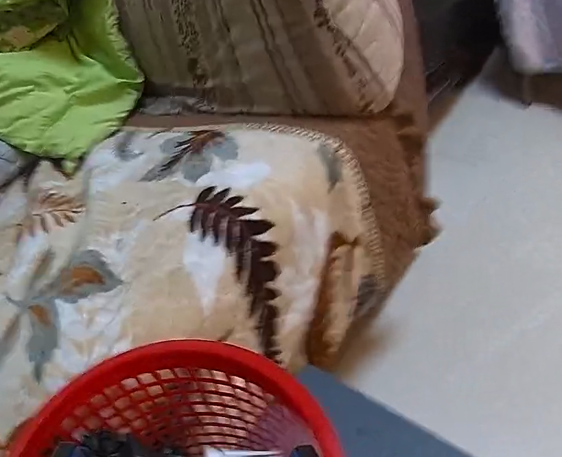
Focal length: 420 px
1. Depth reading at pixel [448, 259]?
Approximately 34.4 in.
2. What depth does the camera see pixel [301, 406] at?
Approximately 7.8 in.
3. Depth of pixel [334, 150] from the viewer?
Approximately 17.2 in.
